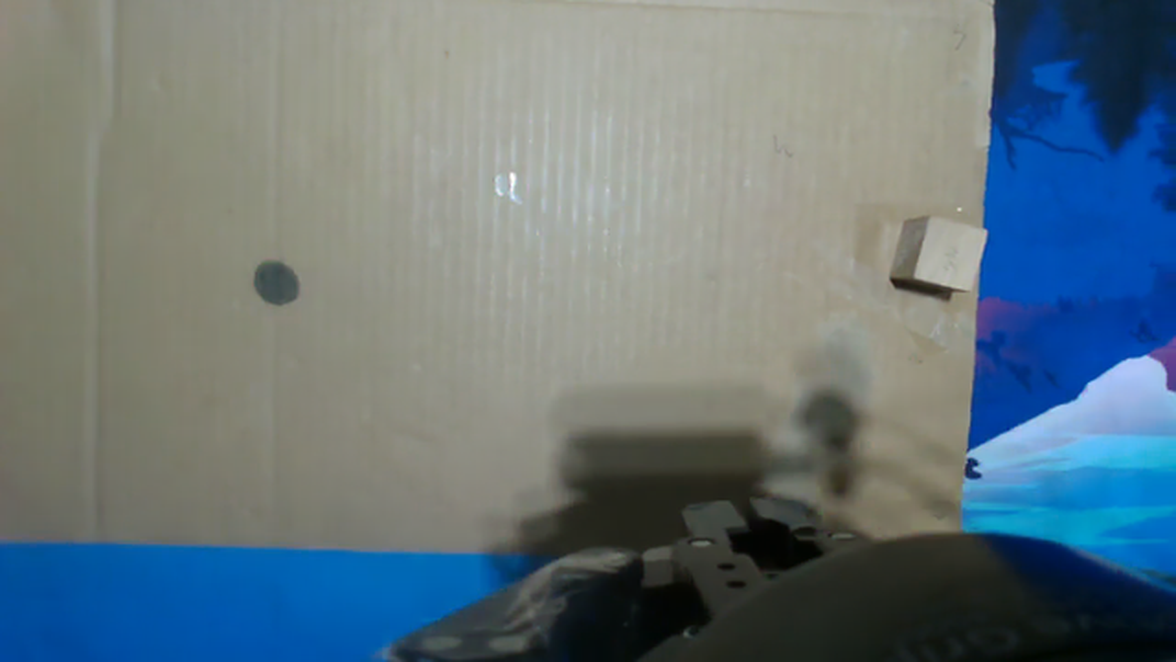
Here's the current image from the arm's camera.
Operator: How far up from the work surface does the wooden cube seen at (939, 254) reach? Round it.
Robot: 0.03 meters
